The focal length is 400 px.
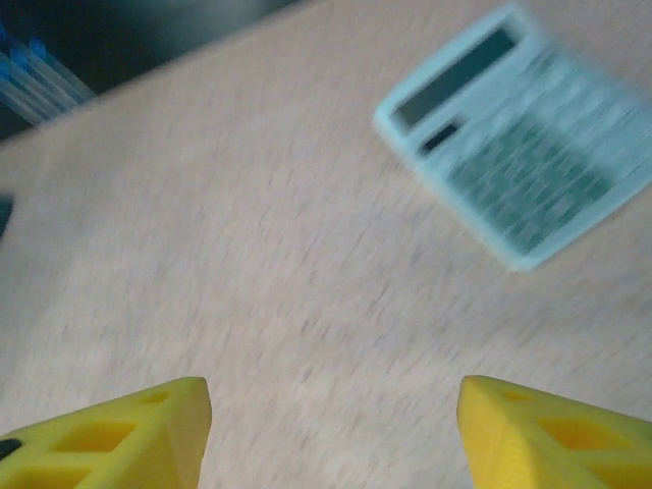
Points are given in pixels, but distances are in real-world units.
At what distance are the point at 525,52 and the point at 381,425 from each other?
247 millimetres

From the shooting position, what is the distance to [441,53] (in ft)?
0.865

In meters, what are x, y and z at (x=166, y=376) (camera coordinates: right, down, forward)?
(-0.120, 0.095, 0.296)

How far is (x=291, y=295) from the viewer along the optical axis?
0.282 m

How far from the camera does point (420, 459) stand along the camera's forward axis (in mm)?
205

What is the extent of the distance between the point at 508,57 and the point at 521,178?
88 millimetres

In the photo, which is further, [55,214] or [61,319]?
[55,214]

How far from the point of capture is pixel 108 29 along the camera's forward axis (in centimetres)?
47.5

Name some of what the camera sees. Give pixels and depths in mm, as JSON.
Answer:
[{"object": "pale calculator", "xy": [520, 132], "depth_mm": 239}]

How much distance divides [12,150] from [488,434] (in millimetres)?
765

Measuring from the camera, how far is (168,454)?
73mm

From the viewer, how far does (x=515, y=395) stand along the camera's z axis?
0.259 feet

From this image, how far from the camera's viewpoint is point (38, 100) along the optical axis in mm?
566

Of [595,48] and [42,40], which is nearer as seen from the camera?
[595,48]

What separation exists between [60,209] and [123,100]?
16.7 centimetres

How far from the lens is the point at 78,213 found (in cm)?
44.8

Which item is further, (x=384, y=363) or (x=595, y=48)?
(x=595, y=48)

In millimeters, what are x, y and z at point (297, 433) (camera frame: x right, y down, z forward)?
(-18, 110, 237)
